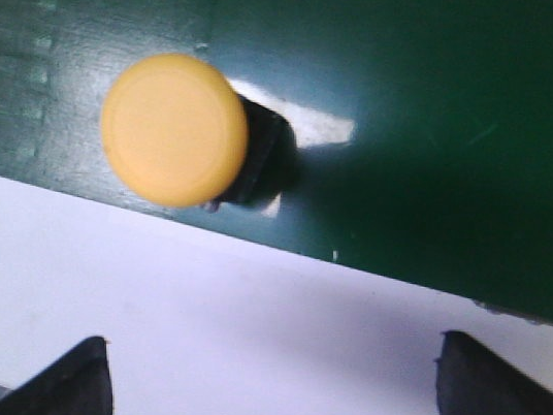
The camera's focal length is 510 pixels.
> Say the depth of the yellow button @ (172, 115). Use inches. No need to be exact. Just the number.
4
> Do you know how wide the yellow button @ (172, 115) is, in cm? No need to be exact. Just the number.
3
